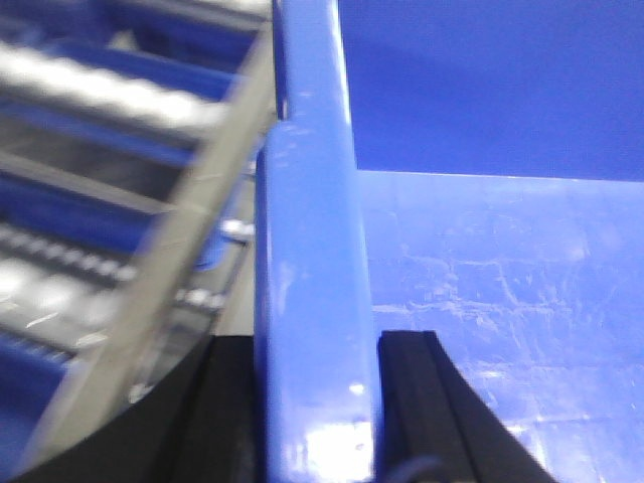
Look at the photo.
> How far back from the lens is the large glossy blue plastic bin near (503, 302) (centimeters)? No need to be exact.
approximately 30 centimeters
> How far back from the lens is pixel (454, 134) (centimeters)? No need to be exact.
approximately 30 centimeters
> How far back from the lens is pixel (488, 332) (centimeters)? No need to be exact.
approximately 29 centimeters
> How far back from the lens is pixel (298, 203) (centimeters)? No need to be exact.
approximately 9 centimeters
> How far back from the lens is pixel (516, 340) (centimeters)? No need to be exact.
approximately 29 centimeters
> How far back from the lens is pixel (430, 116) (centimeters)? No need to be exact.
approximately 28 centimeters
